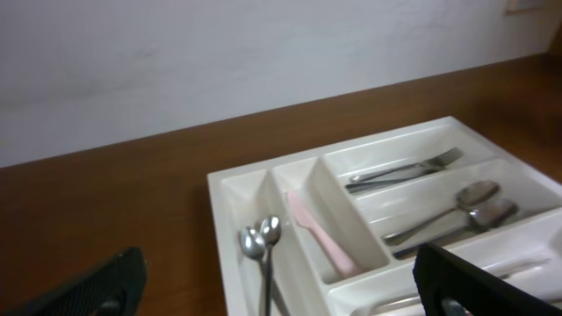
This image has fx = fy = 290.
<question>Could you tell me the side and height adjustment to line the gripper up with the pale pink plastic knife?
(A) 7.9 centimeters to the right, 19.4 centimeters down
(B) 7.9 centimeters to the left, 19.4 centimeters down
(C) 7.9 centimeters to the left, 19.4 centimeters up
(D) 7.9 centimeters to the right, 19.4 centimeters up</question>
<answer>(A) 7.9 centimeters to the right, 19.4 centimeters down</answer>
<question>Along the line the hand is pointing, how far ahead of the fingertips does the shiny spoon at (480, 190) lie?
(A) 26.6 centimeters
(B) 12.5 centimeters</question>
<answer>(A) 26.6 centimeters</answer>
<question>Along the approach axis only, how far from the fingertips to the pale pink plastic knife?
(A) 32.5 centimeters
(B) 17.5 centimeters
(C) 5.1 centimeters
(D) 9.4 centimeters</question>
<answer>(B) 17.5 centimeters</answer>
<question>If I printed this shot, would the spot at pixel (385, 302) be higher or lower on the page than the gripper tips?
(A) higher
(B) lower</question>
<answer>(B) lower</answer>
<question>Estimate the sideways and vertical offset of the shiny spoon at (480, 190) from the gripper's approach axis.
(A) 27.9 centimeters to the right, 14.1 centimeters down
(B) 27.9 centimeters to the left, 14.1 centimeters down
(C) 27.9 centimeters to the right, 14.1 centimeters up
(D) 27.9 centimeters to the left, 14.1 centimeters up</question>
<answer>(A) 27.9 centimeters to the right, 14.1 centimeters down</answer>
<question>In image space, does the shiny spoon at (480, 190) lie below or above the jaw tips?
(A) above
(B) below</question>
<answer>(A) above</answer>
